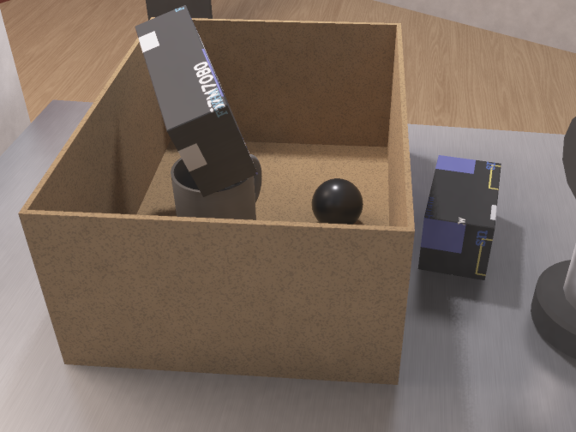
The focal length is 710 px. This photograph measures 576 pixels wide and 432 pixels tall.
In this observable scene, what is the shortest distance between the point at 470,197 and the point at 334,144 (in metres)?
0.259

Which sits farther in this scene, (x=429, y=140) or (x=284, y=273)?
(x=429, y=140)

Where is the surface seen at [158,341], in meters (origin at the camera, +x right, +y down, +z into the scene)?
(-0.112, 0.109, 0.618)

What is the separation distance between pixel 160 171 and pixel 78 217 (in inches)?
14.08

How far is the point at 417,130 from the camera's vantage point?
97.2 centimetres

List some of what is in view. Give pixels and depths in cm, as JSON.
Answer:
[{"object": "box", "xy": [460, 218], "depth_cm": 69.8}, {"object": "ball", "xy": [337, 202], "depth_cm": 75.7}]

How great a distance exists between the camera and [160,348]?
2.043 ft

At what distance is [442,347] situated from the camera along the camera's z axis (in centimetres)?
65.4

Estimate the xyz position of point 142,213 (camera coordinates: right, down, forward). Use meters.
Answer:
(-0.168, -0.003, 0.827)

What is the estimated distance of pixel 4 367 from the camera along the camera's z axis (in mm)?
647

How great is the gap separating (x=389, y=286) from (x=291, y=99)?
1.360ft

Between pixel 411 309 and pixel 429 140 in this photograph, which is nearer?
pixel 411 309

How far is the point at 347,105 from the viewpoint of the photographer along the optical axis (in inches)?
35.55

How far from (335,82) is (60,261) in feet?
1.458

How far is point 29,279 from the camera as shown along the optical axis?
2.438 ft

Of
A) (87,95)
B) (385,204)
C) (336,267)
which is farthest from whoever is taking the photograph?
(87,95)

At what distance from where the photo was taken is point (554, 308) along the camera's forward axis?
64.3cm

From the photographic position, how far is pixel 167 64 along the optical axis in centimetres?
66.8
